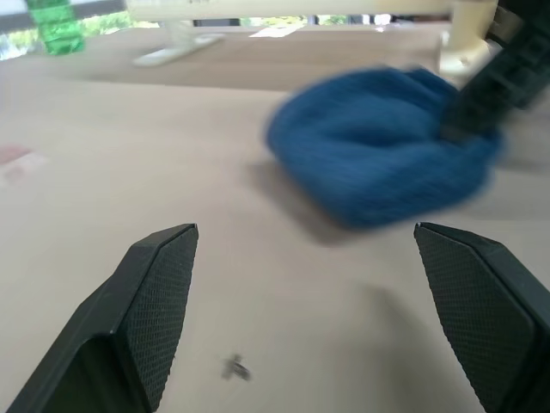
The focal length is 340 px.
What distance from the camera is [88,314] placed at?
0.061m

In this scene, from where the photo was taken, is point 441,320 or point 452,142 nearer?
point 441,320

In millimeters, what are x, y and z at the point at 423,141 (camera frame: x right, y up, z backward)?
(64, 29, -146)

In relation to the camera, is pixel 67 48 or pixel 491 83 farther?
pixel 67 48

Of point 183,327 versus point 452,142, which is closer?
point 183,327

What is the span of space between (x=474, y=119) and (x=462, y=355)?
108mm

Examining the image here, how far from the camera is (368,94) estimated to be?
0.501 feet

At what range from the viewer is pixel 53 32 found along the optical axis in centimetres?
46.9

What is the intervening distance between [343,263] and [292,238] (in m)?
0.022

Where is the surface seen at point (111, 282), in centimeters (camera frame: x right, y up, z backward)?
(-3.2, -1.5, -6.7)

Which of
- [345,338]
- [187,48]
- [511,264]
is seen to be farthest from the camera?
[187,48]

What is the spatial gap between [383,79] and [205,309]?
123 mm

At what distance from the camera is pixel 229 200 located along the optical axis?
149mm

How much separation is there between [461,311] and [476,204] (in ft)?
0.241

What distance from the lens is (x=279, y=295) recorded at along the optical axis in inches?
4.20

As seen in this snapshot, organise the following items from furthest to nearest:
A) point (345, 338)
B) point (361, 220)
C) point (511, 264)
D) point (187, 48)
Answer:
point (187, 48)
point (361, 220)
point (345, 338)
point (511, 264)

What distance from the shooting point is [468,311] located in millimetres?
75

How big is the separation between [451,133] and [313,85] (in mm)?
65

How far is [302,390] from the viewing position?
0.275 feet

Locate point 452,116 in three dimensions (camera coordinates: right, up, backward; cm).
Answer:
(7.9, 4.1, -14.9)

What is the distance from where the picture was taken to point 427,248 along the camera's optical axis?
0.098 meters

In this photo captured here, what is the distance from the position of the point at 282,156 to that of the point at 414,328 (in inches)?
3.33

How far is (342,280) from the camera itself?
0.358 ft
